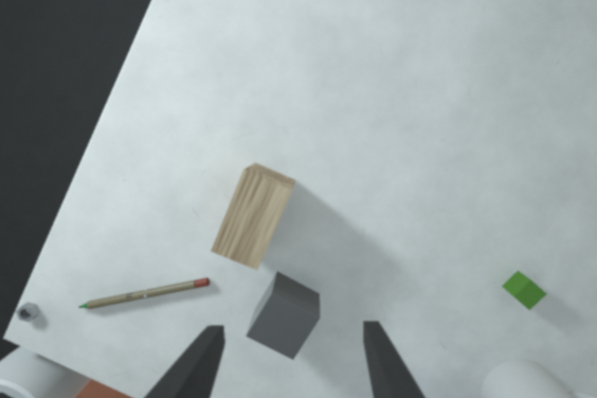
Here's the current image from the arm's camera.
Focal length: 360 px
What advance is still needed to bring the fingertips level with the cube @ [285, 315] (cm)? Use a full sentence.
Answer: The cube @ [285, 315] lies ahead of the gripper tips, along the gripper axis, by 14 cm.
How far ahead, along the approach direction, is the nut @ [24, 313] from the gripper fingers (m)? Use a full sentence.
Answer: Along the gripper's pointing direction, the nut @ [24, 313] lies ahead of the fingertips by 0.19 m.
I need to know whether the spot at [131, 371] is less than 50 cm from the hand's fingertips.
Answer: yes
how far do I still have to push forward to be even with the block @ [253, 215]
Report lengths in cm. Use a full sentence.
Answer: Counting only the direction the gripper points, the block @ [253, 215] is ahead of the jaw tips by 13 cm.
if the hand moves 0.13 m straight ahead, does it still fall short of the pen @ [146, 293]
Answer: yes
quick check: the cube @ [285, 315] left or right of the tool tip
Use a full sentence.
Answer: To center on the cube @ [285, 315], the arm must translate left.
